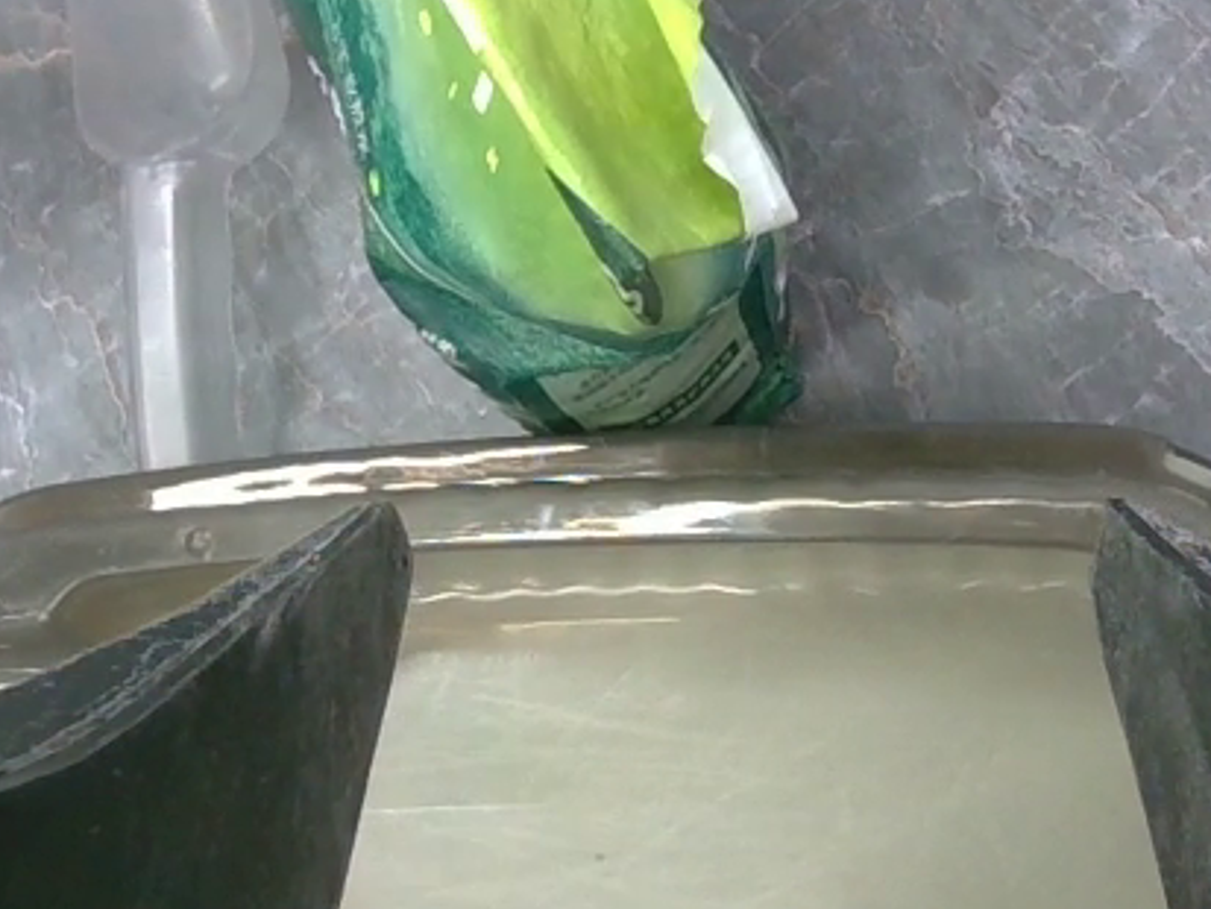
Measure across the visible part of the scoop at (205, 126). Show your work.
Real size ≈ 5.8 cm
Edges: (90, 143), (281, 116)
Size in pixels = √((281 - 90)² + (143 - 116)²) = 193 px
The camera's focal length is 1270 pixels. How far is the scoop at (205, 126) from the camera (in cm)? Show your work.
Depth = focal length · real size / size in pixels = 1270 · 5.8 / 193 = 38.2 cm
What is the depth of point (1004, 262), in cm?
34.9
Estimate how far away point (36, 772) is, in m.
0.08
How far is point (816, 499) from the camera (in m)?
0.24
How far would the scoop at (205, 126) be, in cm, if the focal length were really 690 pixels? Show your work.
Depth = focal length · real size / size in pixels = 690 · 5.8 / 193 = 20.7 cm
